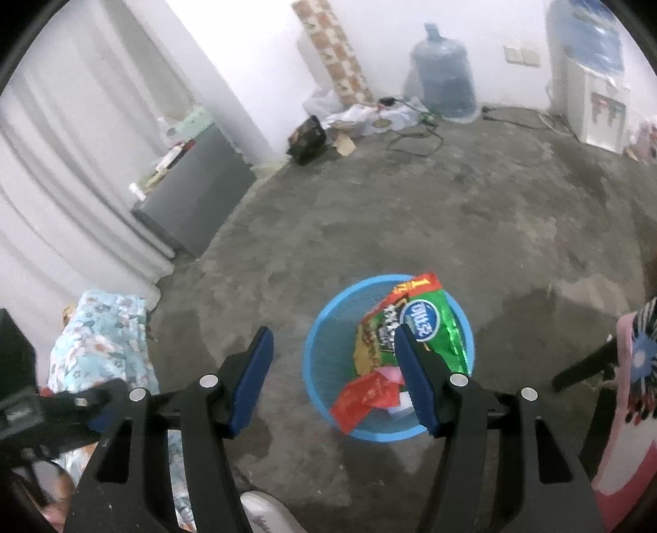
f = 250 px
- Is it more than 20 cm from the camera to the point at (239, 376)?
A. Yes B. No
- B
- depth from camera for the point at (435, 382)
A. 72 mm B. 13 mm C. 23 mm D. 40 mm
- A
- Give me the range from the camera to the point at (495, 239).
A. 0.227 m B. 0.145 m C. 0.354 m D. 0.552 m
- D
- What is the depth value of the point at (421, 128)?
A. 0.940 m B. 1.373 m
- A
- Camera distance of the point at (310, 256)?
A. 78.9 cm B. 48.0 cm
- A
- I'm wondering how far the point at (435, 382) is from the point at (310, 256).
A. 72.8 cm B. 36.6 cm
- A
